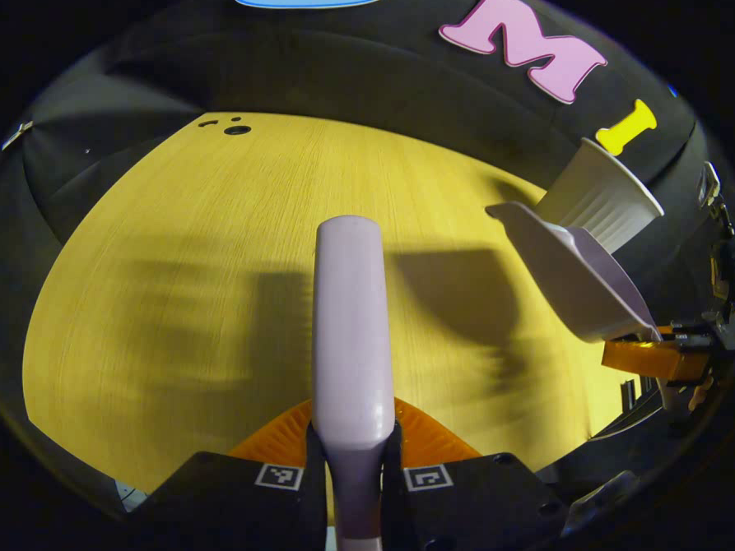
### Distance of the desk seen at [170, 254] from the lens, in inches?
8.6

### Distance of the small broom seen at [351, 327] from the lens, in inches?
4.6

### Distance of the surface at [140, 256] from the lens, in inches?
8.1

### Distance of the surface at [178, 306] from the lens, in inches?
7.6

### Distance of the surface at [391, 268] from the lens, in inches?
11.4

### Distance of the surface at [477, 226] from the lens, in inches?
15.6

